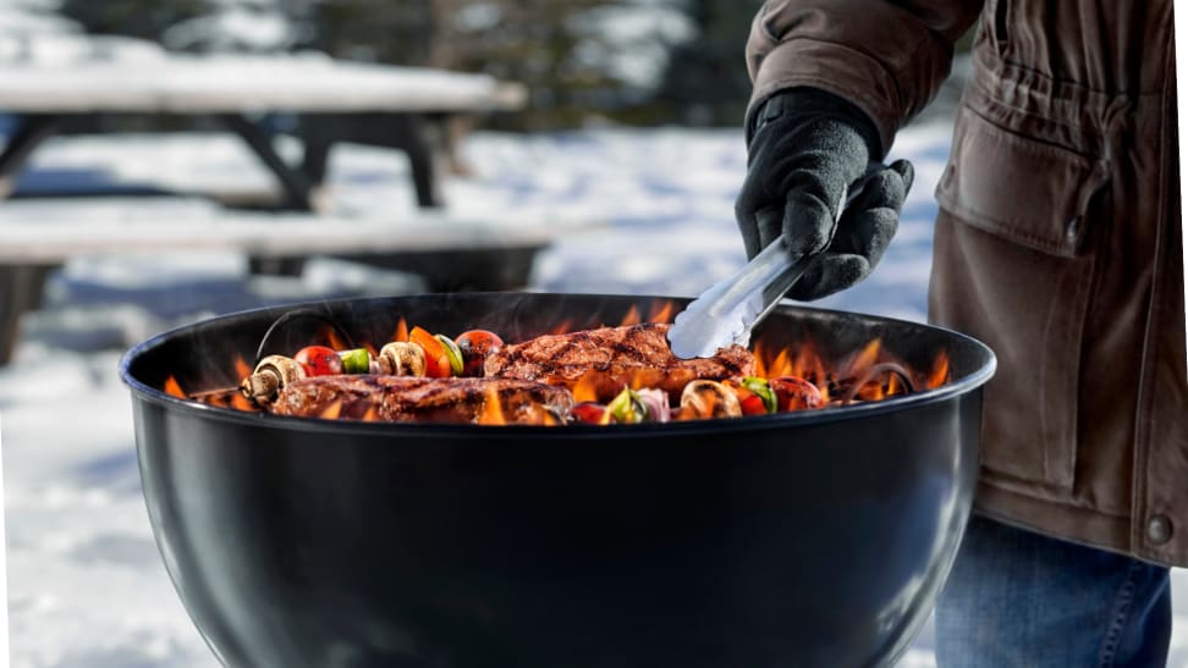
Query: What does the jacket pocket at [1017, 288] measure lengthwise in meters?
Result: 0.27 metres
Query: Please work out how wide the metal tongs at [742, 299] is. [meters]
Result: 0.04 metres
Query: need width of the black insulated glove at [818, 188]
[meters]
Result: 0.13 metres
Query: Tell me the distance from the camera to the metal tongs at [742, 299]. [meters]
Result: 1.28 metres
